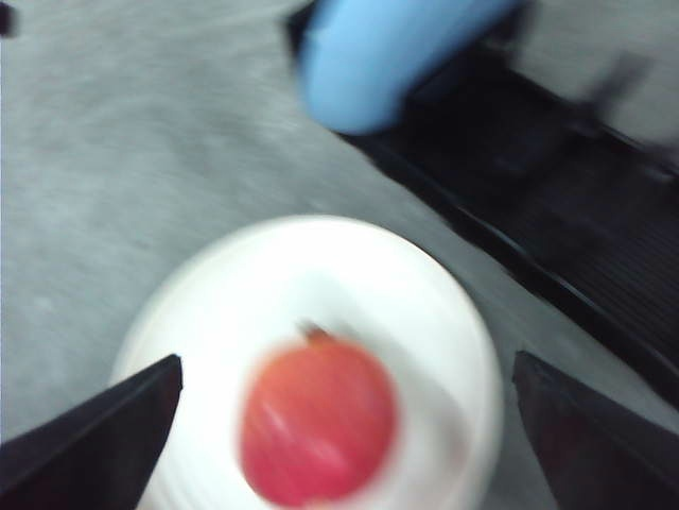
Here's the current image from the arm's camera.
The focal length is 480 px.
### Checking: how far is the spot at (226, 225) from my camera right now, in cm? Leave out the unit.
33

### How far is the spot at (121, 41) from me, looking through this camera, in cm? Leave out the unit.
43

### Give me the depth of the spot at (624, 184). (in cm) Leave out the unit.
28

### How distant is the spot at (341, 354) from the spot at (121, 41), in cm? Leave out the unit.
38

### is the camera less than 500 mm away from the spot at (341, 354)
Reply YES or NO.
YES.

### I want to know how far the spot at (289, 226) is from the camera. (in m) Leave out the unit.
0.29

